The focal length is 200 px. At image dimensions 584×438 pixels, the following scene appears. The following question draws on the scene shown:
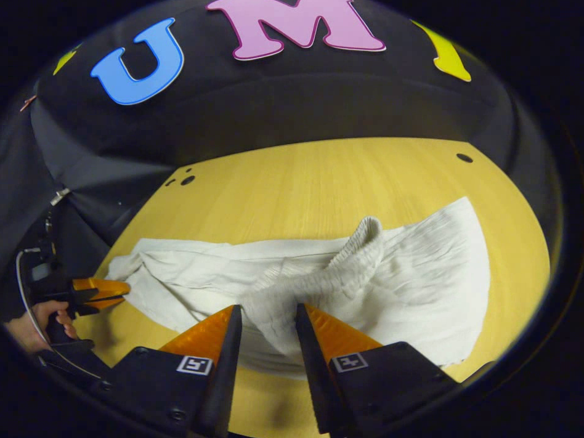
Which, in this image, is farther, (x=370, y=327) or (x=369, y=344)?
(x=370, y=327)

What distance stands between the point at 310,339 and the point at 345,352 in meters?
0.02

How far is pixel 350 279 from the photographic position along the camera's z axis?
0.15 meters

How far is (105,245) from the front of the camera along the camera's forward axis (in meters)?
0.52

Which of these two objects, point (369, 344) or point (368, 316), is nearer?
point (369, 344)

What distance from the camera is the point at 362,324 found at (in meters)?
0.14

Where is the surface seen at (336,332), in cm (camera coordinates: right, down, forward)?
(2.7, 6.9, 8.9)

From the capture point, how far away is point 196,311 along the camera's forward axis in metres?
0.18

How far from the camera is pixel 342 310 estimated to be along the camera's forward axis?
149 millimetres

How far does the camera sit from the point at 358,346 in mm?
72

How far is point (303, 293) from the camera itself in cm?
15.1

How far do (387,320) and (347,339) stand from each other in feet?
0.26

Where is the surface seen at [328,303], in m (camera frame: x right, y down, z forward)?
(0.032, 0.078, 0.148)

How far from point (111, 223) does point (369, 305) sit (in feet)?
2.50

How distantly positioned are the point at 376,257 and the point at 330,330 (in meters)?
0.09

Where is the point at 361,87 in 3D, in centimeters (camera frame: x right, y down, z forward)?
(17.5, -34.4, 34.1)

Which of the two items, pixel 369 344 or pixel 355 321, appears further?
pixel 355 321

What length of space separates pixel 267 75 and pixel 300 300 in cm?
44.9

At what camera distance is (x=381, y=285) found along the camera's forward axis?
0.528ft

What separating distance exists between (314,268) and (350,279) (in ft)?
0.15

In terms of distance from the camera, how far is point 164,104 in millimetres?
320
